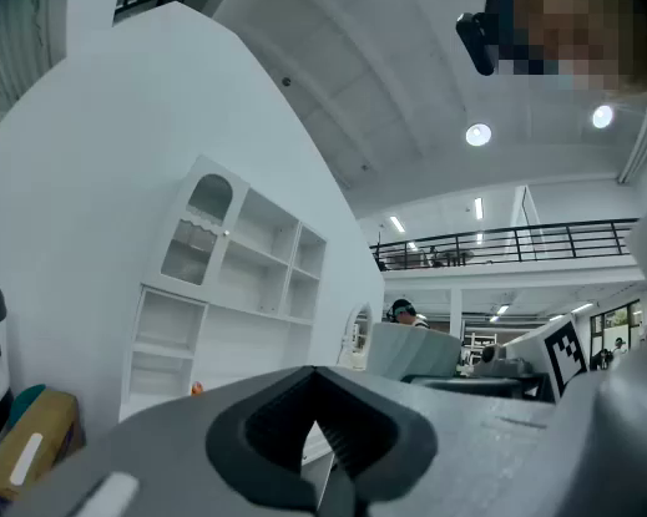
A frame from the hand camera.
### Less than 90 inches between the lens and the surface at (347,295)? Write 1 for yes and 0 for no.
1

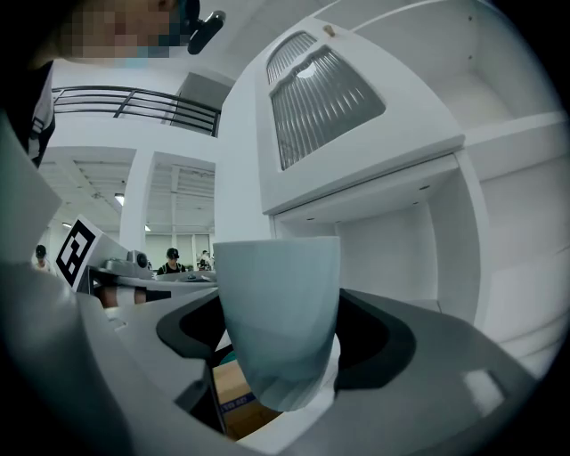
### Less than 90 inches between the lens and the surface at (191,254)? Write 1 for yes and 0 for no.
0

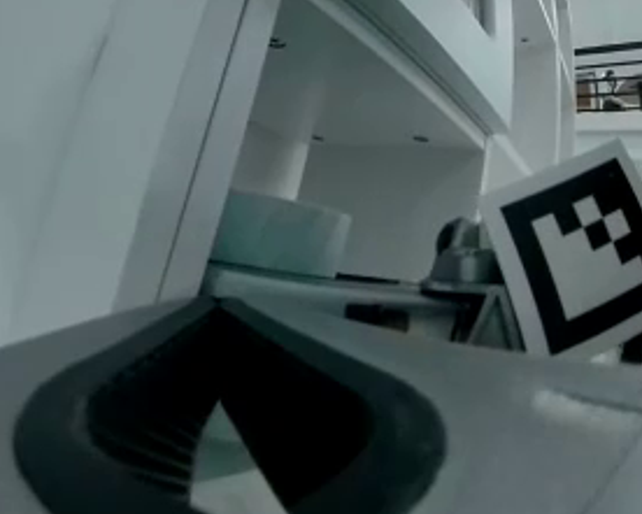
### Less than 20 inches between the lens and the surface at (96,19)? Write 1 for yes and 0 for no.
1

